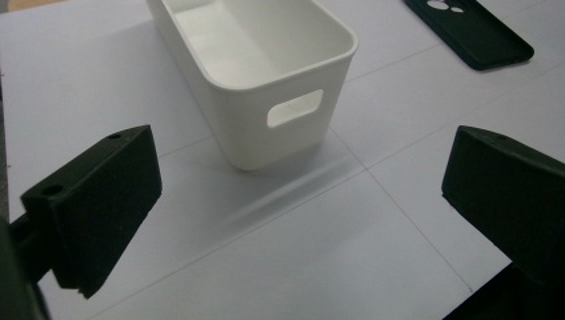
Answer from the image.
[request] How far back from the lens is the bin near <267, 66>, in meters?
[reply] 0.300 meters
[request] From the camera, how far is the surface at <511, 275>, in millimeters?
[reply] 193 millimeters
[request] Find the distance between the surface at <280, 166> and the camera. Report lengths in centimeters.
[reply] 23.5 centimeters
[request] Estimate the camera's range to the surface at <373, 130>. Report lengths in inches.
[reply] 10.2 inches
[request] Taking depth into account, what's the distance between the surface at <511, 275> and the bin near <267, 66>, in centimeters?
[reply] 26.6 centimeters
